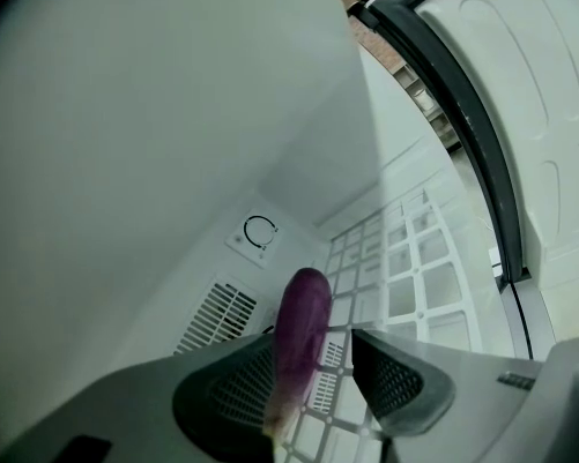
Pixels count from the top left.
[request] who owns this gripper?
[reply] can't tell from the photo
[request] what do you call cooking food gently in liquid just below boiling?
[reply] simmering
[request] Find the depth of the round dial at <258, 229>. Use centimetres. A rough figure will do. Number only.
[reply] 20
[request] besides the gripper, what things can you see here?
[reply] a purple eggplant, a white fridge-like interior with slatted vents, a round dial-like fitting, a white grid rack and an open door with a dark seal.
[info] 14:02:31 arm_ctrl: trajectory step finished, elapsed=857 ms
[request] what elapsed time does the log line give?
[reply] the log line gives an elapsed time of 857 ms.
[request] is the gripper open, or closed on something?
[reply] closed on something
